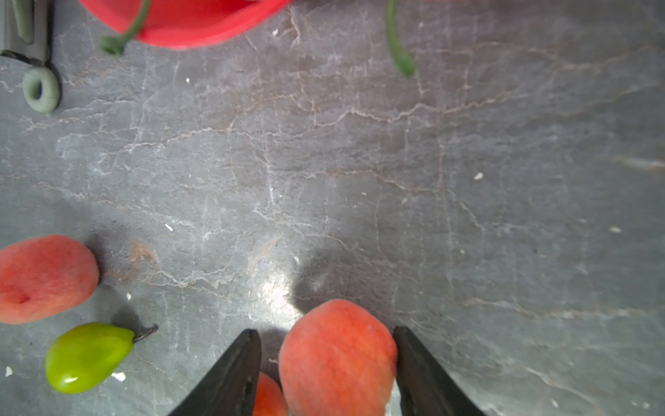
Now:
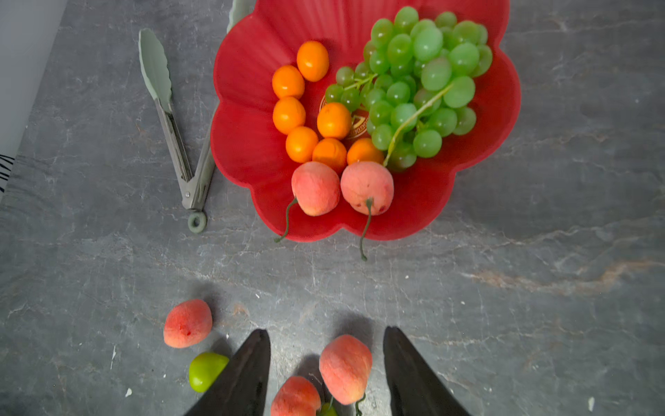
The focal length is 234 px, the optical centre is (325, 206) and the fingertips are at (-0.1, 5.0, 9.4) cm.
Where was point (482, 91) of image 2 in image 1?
out of view
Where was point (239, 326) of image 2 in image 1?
[145, 280]
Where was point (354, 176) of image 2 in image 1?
out of view
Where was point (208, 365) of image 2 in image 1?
[84, 350]
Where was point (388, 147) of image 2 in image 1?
out of view
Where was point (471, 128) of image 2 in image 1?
out of view
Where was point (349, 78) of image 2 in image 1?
out of view
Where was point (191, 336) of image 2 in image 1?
[31, 304]
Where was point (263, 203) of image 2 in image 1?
out of view
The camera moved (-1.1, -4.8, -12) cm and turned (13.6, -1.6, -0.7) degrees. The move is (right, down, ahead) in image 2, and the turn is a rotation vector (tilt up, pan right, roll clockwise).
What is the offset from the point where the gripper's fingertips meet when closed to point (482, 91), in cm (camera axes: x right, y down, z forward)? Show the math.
Match in image 1: out of view, so can't triangulate
Depth by eye ≈ 17.4 cm
Right of the camera ≈ 11.8 cm
Down from the camera ≈ -8.1 cm
Offset = (right, down, depth) - fingertips = (11.8, -8.1, 17.4) - (-0.1, 5.0, 9.4) = (11.9, -13.1, 8.0) cm
If I closed now, would that point be between the fingertips? no
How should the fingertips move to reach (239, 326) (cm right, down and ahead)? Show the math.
Match in image 1: (145, 280)
Lens distortion: small
Without the rotation = (145, 280) rotated by (-13.6, 1.6, 0.7) degrees = (135, 342)
Parallax in x = 135 - 239 = -104 px
Pixels from centre = 135 - 325 = -190 px
Depth = (focal length · move right - pixels from centre · move ahead) / parallax = (234 · (-1.1) - (-190) · (-12)) / (-104) = (-257.4 - 2280) / (-104) = -2537.4 / (-104) = 24.4 cm
Right of the camera ≈ -9.0 cm
Down from the camera ≈ 11.7 cm
Offset = (right, down, depth) - fingertips = (-9.0, 11.7, 24.4) - (-0.1, 5.0, 9.4) = (-8.9, 6.7, 15.0) cm
If I closed now, would that point be between the fingertips? no
